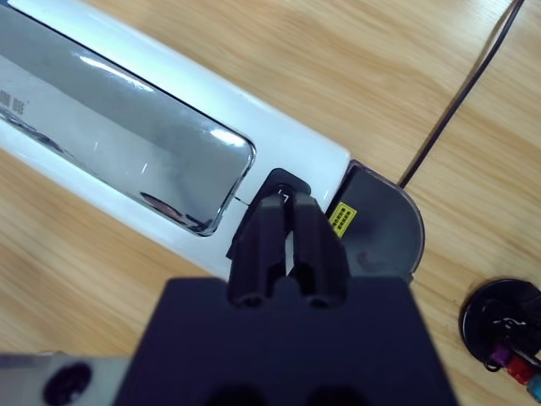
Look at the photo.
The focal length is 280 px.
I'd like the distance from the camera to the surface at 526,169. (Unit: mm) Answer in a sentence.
Along the camera's viewing axis, the surface at 526,169 is 317 mm out.

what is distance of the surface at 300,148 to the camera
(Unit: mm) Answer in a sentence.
Relative to the camera, the surface at 300,148 sits at a depth of 131 mm.

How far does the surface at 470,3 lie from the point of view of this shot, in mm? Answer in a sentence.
Relative to the camera, the surface at 470,3 sits at a depth of 318 mm.

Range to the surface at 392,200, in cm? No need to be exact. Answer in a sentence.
From the viewpoint of this photo, the surface at 392,200 is 17 cm away.

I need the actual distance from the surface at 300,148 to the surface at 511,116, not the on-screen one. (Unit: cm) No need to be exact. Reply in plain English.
Straight-line distance, the surface at 300,148 to the surface at 511,116: 34 cm.

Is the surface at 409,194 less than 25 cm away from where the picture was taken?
No.

